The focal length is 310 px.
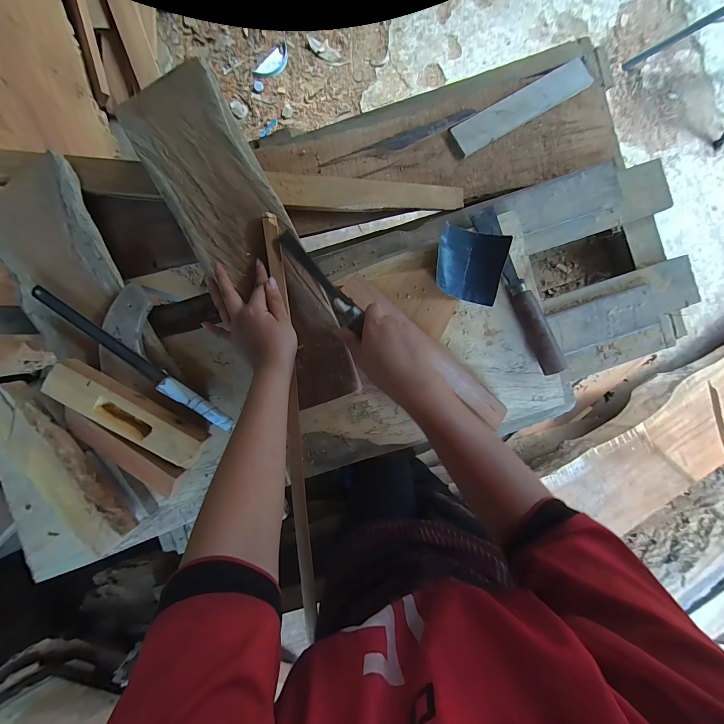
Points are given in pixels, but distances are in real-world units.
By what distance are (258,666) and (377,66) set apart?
5.288ft

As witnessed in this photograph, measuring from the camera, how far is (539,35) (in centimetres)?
118.1

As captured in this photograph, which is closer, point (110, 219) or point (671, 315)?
point (110, 219)

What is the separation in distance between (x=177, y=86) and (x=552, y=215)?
54.6cm

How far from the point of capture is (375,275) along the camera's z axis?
0.474 meters

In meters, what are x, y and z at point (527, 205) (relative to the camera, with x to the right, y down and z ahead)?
(0.256, -0.243, 0.487)

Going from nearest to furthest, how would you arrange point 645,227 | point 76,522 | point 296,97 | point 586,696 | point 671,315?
point 586,696
point 76,522
point 645,227
point 671,315
point 296,97

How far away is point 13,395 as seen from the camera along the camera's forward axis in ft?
1.354

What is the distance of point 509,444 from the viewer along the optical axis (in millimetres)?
1122

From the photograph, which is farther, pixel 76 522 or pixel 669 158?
pixel 669 158

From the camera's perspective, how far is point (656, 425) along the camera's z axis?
94.5 centimetres

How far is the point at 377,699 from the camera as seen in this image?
0.641 feet

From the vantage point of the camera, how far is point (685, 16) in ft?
3.934

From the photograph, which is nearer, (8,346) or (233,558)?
(233,558)

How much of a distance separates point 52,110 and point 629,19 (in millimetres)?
2034

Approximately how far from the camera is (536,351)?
45.2 centimetres

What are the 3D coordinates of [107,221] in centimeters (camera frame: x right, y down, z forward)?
(-37.2, -20.5, 45.9)

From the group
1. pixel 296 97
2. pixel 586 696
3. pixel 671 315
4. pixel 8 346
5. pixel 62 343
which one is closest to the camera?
pixel 586 696

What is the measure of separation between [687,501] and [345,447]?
1.183 metres

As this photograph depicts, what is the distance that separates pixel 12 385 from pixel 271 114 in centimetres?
120.7

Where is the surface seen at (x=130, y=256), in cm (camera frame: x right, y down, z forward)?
(-34.4, -15.7, 46.7)

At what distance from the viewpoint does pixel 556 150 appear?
0.529m

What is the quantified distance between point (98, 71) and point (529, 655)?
5.625ft
